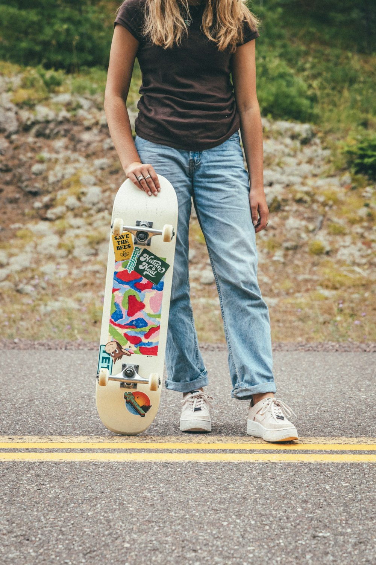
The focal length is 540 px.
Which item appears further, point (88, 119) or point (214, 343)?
point (88, 119)

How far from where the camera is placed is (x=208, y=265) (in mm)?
6984

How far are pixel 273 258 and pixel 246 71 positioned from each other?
16.1 ft

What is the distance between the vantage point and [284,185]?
7867 mm

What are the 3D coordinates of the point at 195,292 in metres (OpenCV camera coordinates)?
(0.09, 0.13, 6.56)

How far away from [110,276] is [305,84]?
7887 millimetres

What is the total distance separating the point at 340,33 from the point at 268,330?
36.4 ft

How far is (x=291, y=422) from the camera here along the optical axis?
7.26ft

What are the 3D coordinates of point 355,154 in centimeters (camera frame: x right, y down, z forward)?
(246, -187, 791)

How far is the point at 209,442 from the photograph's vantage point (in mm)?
2068

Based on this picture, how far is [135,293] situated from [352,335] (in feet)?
11.2

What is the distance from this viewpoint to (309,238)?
7.31m

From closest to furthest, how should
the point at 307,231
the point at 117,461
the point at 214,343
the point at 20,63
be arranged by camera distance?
1. the point at 117,461
2. the point at 214,343
3. the point at 307,231
4. the point at 20,63

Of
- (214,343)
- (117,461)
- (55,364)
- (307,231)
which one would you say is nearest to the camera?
(117,461)

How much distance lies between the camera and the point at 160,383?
83.0 inches

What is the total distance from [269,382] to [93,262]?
5.19 meters

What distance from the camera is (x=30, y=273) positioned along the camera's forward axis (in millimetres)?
6840

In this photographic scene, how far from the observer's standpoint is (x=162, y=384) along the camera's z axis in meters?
3.22

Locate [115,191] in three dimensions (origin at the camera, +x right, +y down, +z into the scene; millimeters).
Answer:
(-1030, -1294, 7727)

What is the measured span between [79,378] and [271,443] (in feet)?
4.88

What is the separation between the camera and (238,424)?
2.33 metres

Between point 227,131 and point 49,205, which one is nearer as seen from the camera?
point 227,131
